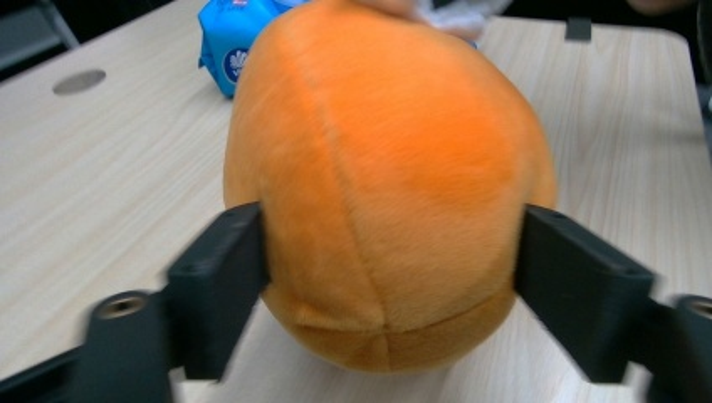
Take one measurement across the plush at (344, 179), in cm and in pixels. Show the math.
Physical size ≈ 7.5 cm
Opposite edges: (231, 133), (517, 250)
Size in the image = √((517 - 231)² + (250 - 133)²) = 309 px
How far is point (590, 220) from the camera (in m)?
0.19
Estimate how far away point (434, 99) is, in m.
0.08
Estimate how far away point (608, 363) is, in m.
0.07
